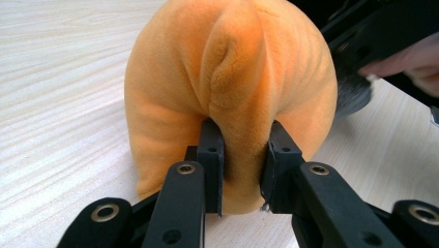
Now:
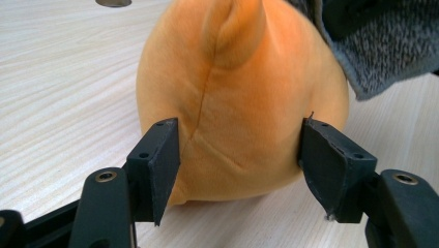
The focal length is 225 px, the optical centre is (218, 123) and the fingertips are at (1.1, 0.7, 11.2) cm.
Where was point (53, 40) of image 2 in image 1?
[37, 18]
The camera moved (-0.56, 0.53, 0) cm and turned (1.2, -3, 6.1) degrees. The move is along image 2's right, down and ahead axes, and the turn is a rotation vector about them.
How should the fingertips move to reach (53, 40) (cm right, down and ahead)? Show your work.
Match in image 1: (37, 18)
Lens distortion: small
Corrected for the turn = (37, 18) rotated by (-1.2, 3, -6.1) degrees = (48, 46)
Disparity in y = 46 − 40 = 6 px, too small to triangulate
Depth by eye ≈ 23.8 cm
Right of the camera ≈ -17.7 cm
Down from the camera ≈ -8.9 cm
Offset = (right, down, depth) − fingertips = (-17.7, -8.9, 23.8) − (1.1, 0.7, 11.2) = (-18.8, -9.6, 12.6) cm
Would closing now pinch that exact spot? no
